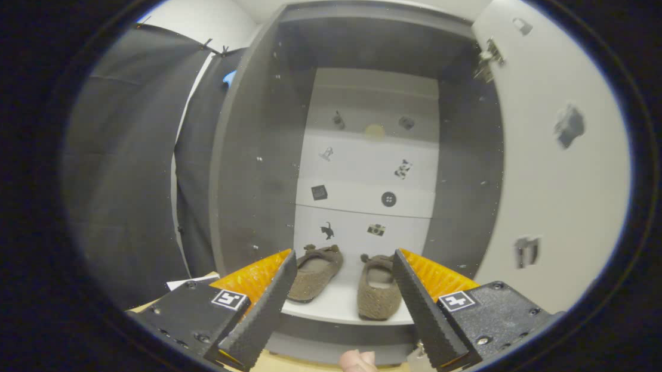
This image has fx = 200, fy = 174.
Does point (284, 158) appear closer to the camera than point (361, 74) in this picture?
yep
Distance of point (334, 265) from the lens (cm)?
36.5 cm
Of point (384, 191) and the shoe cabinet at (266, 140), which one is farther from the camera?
point (384, 191)
